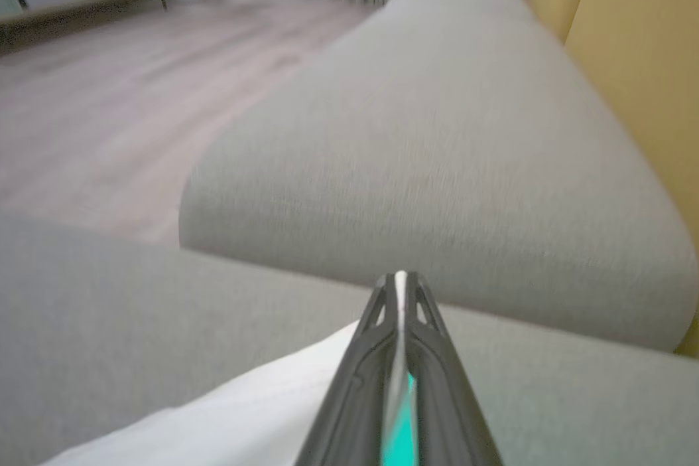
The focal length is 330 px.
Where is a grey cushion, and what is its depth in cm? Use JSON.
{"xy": [437, 158], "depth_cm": 34.1}
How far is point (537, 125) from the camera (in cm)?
41.4
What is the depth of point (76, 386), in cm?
14.5
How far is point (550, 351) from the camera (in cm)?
19.3
